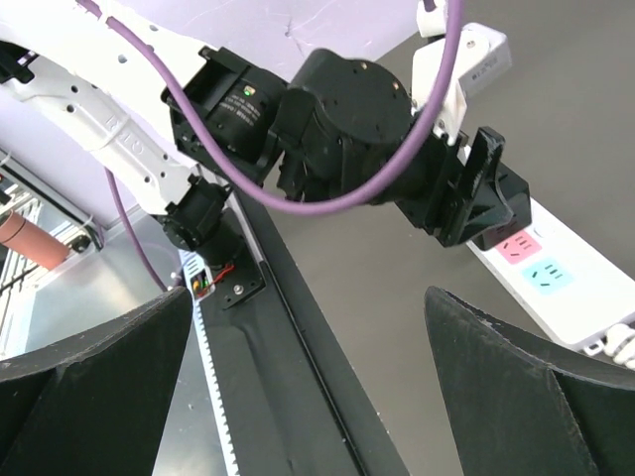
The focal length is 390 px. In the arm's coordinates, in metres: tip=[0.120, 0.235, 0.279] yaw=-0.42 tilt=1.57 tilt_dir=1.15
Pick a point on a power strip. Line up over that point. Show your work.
Power strip: at (570, 288)
Going straight down, the gripper lands at: (437, 446)
Error right in the image ≈ 0.144 m
Error up in the image ≈ 0.105 m
Image right, in the arm's axes = (cos(yaw), sin(yaw)) = (cos(-0.42), sin(-0.42)) = (0.913, -0.408)
Image up, in the arm's axes = (-sin(yaw), cos(yaw)) = (0.408, 0.913)
Move = error right × image right + error up × image up = 0.144 × (0.913, -0.408) + 0.105 × (0.408, 0.913) = (0.174, 0.037) m
Goal = tip + move = (0.120, 0.235) + (0.174, 0.037) = (0.294, 0.272) m
Length of the move = √(0.174² + 0.037²) = 0.178 m
Lined up before moving (within 0.02 m)? 0.178 ≥ 0.02, so no
